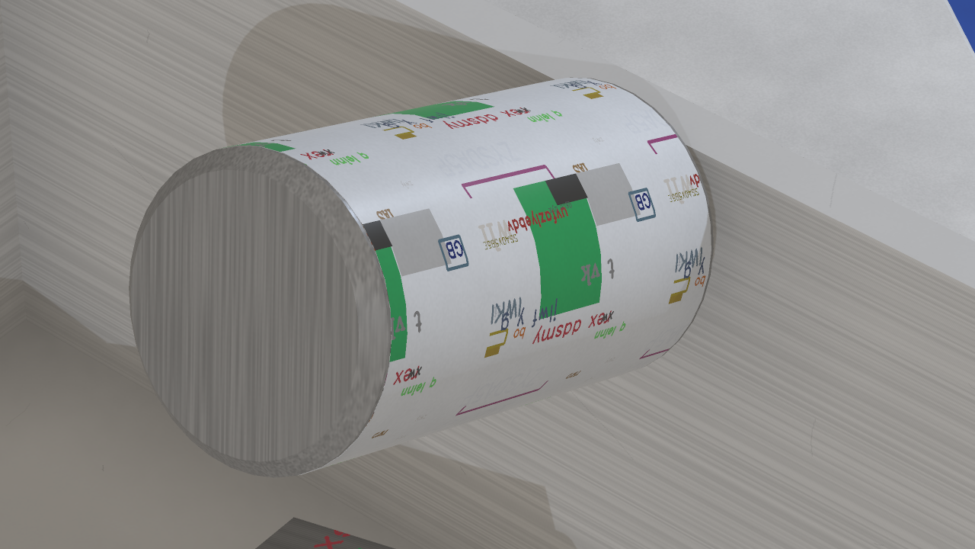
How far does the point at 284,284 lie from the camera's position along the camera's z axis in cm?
79.2

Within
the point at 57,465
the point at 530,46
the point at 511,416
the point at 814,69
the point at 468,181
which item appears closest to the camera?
the point at 468,181

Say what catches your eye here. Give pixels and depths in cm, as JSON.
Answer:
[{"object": "can", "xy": [416, 271], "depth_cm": 79.1}]

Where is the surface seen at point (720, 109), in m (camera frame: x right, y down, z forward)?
(0.067, -0.047, 1.164)

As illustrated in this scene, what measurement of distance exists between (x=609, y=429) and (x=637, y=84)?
0.094m

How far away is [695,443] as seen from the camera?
0.931 meters

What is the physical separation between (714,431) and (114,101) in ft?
0.604

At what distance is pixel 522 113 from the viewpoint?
0.850 meters

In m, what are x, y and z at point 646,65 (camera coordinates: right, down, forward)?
(0.046, -0.060, 1.179)

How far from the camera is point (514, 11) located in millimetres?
1198

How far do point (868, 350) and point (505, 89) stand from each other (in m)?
0.102

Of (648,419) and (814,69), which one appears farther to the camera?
(814,69)

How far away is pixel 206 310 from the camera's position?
2.641 feet

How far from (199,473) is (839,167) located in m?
0.216

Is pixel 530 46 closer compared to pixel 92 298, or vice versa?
pixel 530 46

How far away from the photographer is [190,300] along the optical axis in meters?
0.807

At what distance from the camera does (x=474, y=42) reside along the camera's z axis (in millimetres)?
908

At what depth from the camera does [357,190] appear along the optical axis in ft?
2.595
